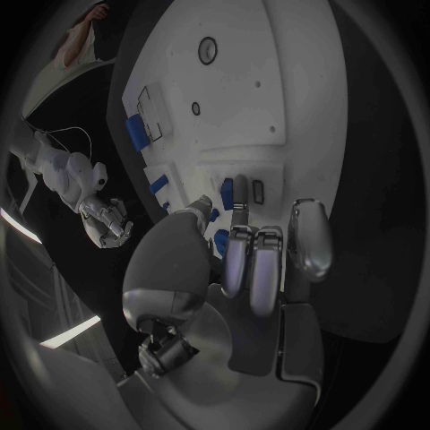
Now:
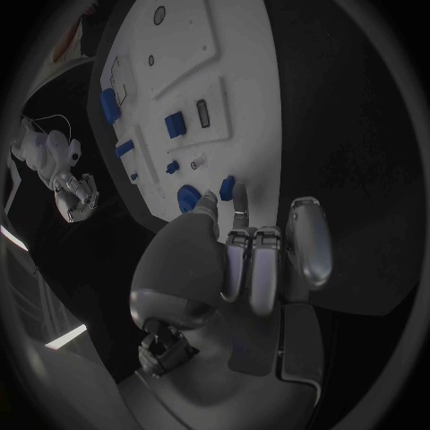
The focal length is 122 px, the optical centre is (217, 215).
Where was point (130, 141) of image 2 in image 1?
[164, 177]
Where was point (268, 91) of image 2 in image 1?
[324, 193]
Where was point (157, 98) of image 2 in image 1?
[201, 150]
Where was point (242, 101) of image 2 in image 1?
[299, 193]
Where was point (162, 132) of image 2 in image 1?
[206, 185]
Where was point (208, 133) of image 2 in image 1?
[260, 208]
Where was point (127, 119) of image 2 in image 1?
[159, 151]
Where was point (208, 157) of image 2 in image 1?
[254, 220]
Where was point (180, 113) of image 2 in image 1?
[232, 181]
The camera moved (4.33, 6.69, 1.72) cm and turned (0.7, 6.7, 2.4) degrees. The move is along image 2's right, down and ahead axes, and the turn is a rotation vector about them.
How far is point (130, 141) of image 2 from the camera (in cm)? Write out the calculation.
Same point in image 1: (164, 177)
Lens distortion: too large to triangulate
Depth ≈ 19.0 cm
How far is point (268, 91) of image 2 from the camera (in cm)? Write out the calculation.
Same point in image 1: (324, 193)
Lens distortion: too large to triangulate
Depth ≈ 7.9 cm
